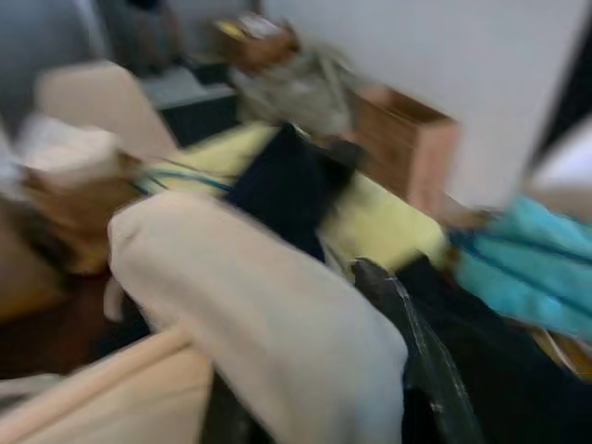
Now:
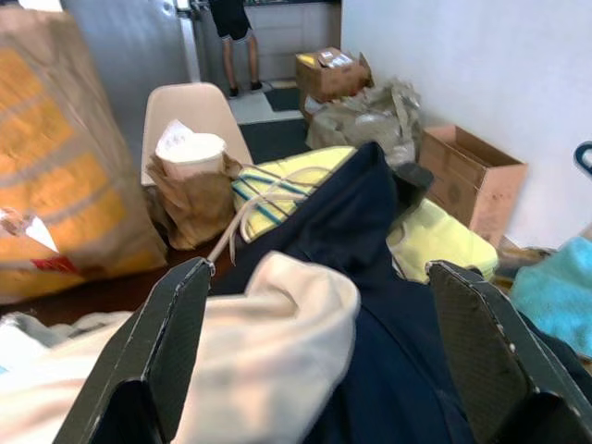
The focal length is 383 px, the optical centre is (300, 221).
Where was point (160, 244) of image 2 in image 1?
[48, 276]
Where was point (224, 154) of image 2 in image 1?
[119, 152]
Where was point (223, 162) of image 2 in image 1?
[119, 162]
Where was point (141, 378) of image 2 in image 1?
on the gripper
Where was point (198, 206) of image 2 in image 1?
[90, 221]
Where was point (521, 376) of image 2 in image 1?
on the gripper
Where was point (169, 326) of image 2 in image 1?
on the gripper
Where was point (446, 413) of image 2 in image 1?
out of view
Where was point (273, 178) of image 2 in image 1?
[188, 171]
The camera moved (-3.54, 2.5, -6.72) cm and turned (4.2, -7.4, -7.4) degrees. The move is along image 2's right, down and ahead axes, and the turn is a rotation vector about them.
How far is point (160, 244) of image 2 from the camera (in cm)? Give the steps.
In image 1: (48, 276)
Lens distortion: small
Corrected for the turn = (48, 276) rotated by (-4.2, 7.4, 7.4) degrees = (105, 272)
Disparity in x = 105 − 160 = -55 px
Pixels from centre = 105 − 300 = -195 px
Depth = (focal length × move right − pixels from centre × move ahead) ÷ disparity = (383 × (-3.54) − (-195) × (-6.72)) ÷ (-55) = (-1355.82 − 1310.4) ÷ (-55) = -2666.22 ÷ (-55) = 48.5 cm
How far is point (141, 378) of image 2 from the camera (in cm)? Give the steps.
In image 1: it moves with the camera, so can't triangulate
Depth by eye ≈ 6.5 cm
